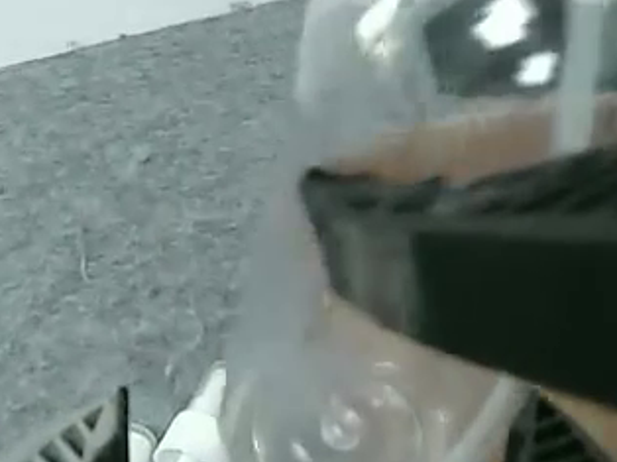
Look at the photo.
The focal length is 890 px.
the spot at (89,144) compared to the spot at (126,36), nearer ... The spot at (89,144)
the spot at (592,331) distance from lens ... 2.6 in
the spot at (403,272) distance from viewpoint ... 3.3 in
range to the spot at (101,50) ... 17.2 in
